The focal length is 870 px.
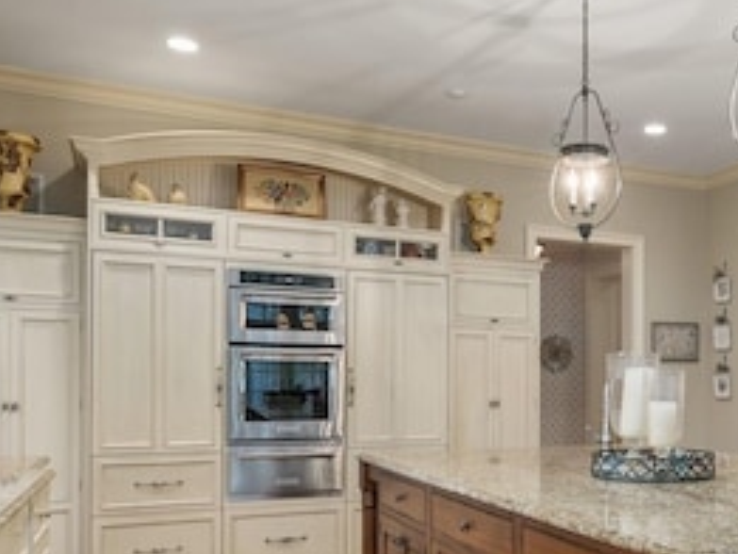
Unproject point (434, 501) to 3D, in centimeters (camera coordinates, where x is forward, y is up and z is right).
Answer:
(301, -79, 23)

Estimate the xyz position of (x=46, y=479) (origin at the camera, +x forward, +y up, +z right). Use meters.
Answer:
(3.33, -0.73, -1.09)

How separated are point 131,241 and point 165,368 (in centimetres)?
70

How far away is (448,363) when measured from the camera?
5.49 metres

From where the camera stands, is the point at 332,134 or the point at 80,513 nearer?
the point at 80,513

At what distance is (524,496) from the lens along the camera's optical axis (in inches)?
86.6

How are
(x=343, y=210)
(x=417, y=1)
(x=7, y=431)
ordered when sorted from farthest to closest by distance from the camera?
1. (x=343, y=210)
2. (x=7, y=431)
3. (x=417, y=1)

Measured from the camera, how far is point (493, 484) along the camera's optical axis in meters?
2.51

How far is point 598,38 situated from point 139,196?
2.65 metres

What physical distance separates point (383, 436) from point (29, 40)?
2705mm

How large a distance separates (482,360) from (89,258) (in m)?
2.31

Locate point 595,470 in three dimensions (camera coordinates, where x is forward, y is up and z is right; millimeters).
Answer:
(2582, -597, 694)

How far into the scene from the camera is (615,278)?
739cm

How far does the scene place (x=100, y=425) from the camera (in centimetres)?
499

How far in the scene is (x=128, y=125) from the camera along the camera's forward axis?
5.70 m

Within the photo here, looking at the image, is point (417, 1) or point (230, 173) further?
point (230, 173)

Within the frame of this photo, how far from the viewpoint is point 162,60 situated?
203 inches

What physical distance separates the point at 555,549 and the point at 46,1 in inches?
141

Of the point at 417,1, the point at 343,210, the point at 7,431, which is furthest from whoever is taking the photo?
the point at 343,210

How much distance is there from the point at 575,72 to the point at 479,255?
1.47 m

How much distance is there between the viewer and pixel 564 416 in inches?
307

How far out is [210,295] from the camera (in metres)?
5.19
